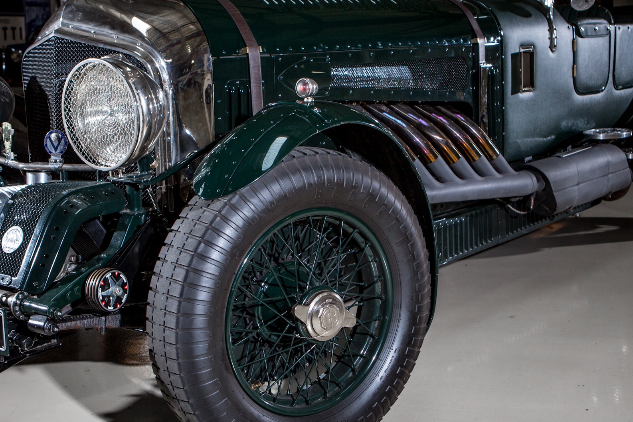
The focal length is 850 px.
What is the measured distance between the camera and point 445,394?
2587 millimetres

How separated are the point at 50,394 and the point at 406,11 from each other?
1.84m

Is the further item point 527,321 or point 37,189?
point 527,321

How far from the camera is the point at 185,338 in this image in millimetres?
1901

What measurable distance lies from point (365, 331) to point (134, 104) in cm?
87

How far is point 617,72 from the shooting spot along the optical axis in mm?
4284

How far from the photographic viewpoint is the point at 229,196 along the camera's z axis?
198 cm

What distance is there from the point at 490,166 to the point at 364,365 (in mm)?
1266

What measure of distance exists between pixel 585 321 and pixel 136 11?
78.4 inches

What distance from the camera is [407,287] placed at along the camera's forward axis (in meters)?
2.33

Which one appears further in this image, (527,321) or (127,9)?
(527,321)

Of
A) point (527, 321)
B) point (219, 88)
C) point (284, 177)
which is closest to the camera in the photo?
point (284, 177)

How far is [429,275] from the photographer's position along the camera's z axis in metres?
2.39

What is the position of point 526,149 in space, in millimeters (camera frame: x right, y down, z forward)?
(932, -275, 3769)

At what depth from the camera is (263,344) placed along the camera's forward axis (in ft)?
7.36

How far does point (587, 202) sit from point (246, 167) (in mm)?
2334

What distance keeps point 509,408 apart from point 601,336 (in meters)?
0.73

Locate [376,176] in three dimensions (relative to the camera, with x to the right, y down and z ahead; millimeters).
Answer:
(160, -93, 2241)

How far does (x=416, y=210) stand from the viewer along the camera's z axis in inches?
100.0

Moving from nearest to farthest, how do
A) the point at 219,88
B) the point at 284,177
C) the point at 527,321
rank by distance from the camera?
the point at 284,177
the point at 219,88
the point at 527,321

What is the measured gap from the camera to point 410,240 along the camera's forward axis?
7.60 ft

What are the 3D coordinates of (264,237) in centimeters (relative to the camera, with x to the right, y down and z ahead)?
(-12, 6, 205)
